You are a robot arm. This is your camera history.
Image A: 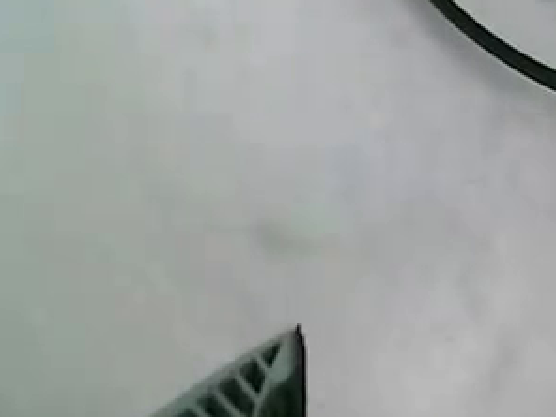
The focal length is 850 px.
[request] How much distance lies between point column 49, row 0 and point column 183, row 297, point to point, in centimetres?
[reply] Close to 6.7 cm.
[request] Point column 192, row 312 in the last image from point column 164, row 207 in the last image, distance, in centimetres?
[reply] It's about 2.1 cm.
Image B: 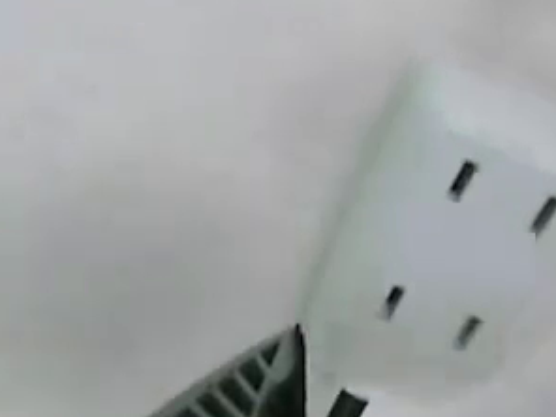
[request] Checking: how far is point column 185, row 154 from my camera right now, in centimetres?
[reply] Somewhere near 11.8 cm.
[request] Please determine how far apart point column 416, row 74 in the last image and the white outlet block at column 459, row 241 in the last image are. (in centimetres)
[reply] 2.7 cm
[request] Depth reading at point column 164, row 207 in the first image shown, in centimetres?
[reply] Around 16.9 cm.
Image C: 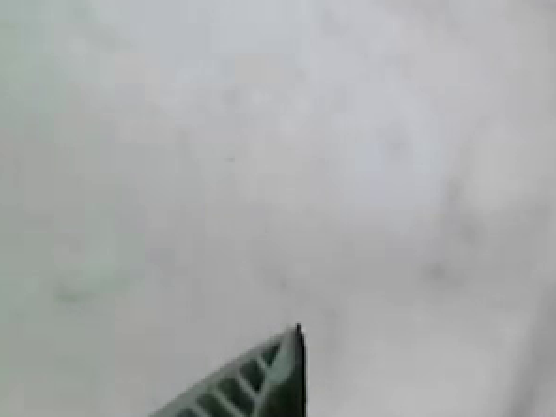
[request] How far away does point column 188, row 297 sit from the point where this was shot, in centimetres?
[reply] 15.7 cm.
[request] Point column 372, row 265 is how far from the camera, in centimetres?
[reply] Around 15.0 cm.
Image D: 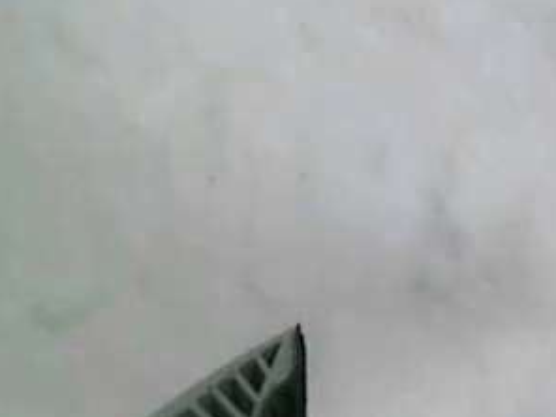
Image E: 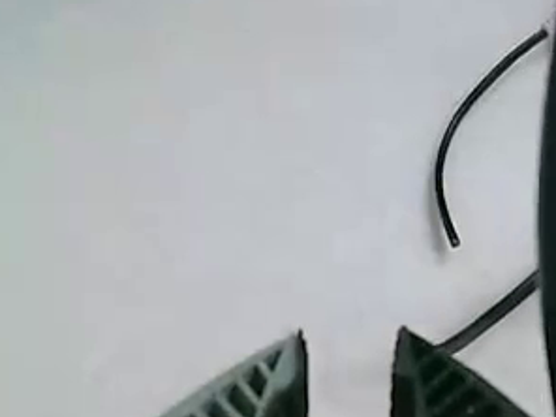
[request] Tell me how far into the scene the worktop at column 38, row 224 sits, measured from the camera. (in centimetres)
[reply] Its depth is about 29.3 cm.
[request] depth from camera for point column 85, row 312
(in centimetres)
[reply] Close to 27.3 cm.
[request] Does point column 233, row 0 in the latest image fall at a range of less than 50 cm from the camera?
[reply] Yes.
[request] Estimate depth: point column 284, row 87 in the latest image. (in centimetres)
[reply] It's roughly 30.8 cm from the lens.
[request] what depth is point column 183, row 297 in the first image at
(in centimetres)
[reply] It's about 16.6 cm away.
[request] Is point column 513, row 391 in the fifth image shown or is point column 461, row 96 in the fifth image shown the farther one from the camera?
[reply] Point column 461, row 96 in the fifth image shown, by depth.
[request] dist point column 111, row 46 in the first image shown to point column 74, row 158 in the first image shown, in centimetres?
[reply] Roughly 2.4 cm in a straight line.
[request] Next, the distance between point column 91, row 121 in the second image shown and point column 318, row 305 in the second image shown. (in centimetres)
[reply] About 4.5 cm.
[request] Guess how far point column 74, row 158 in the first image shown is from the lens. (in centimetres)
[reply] That's 17.2 cm.
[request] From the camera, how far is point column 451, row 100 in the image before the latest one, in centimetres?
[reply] Point column 451, row 100 in the image before the latest one sits about 14.5 cm away.
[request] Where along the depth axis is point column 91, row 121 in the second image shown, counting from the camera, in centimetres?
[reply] Close to 11.5 cm.
